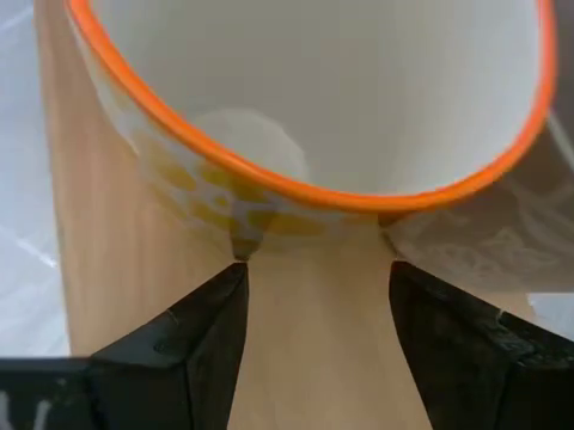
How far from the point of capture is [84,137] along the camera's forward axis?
0.471ft

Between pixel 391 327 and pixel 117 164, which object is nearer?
pixel 117 164

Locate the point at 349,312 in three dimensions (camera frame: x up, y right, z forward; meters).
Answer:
(-0.041, 0.026, 0.162)

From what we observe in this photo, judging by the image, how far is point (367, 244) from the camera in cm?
17.2

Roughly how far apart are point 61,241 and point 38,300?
0.157m

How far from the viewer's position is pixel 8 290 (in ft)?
0.824

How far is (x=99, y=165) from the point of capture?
0.143 meters

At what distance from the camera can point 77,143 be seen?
14.2cm

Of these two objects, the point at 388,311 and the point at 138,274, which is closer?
the point at 138,274

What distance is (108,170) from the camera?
0.144 m

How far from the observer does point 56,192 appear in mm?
137

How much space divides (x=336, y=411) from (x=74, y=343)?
0.099 metres

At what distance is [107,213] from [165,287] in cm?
3.4

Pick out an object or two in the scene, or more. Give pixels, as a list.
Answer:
- orange-rimmed cream mug (306, 108)

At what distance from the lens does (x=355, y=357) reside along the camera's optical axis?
158mm

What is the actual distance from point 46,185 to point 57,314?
92 mm

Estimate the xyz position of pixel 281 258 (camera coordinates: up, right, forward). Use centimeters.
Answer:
(-1.8, -0.2, 15.9)
